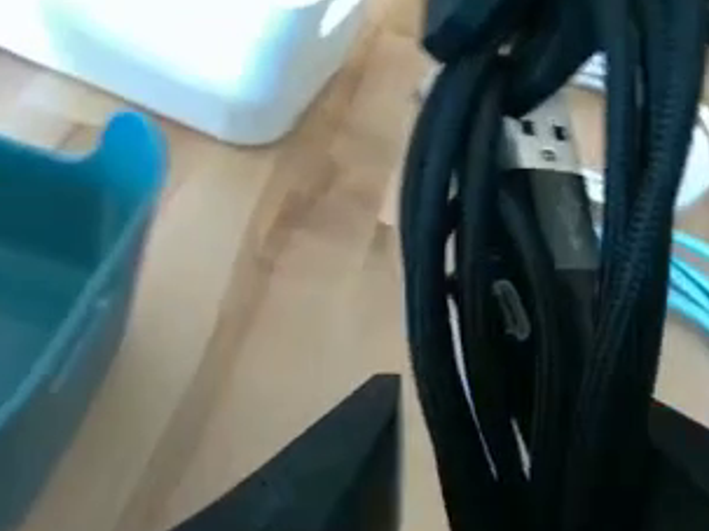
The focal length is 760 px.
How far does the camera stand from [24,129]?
0.358 m

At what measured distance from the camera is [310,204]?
363 millimetres

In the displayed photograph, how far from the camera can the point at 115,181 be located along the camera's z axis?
0.882 ft

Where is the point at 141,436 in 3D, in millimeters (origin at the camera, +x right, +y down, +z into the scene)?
(-73, 59, 268)

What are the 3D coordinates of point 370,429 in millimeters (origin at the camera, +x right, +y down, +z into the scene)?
(2, 19, 86)

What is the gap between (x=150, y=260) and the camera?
321 millimetres

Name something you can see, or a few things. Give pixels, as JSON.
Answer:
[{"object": "strands", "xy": [553, 319]}]

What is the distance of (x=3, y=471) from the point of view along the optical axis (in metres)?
0.197

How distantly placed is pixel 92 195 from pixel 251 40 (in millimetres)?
99

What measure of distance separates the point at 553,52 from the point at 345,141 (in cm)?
31.6

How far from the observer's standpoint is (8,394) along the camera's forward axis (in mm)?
269

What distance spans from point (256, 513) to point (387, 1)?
48.8 cm

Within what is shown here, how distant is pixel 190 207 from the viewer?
1.136 ft

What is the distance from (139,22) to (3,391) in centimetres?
16.6

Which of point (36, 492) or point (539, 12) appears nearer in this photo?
point (539, 12)

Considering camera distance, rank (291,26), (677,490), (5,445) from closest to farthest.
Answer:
1. (677,490)
2. (5,445)
3. (291,26)

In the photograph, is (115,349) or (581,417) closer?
(581,417)

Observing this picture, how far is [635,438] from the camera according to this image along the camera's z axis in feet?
0.268
